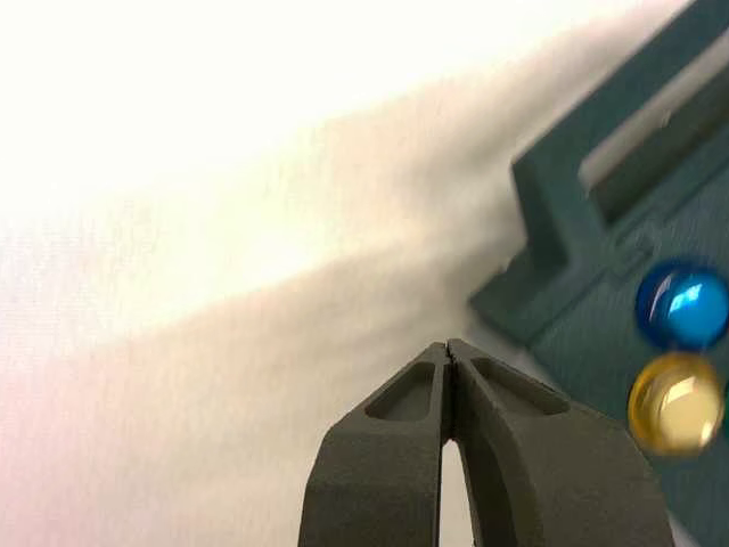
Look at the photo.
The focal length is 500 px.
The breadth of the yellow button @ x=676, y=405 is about 1.2 in.
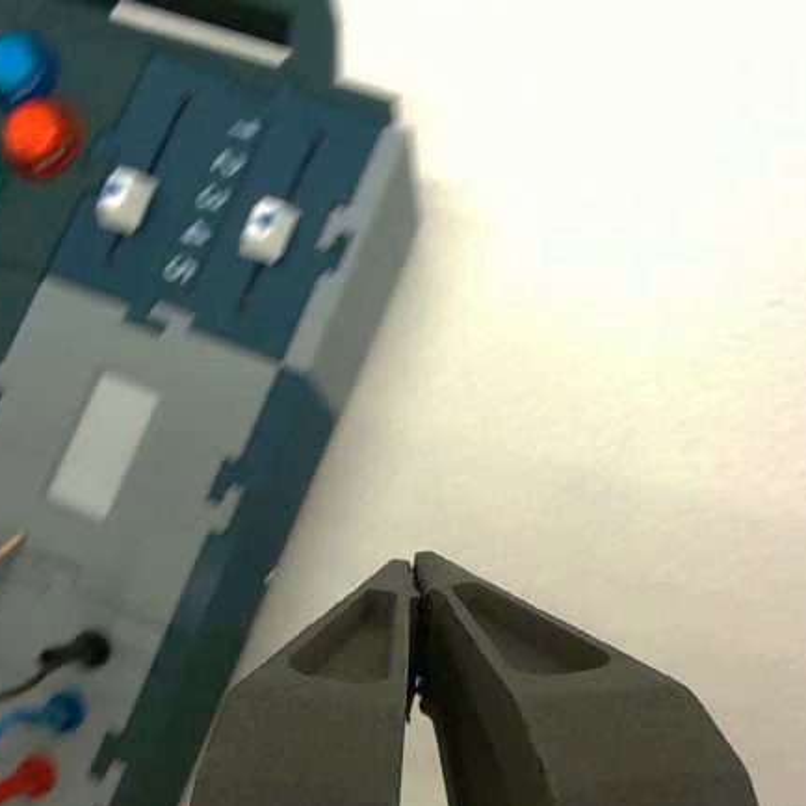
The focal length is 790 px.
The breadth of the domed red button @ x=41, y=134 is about 1.1 in.
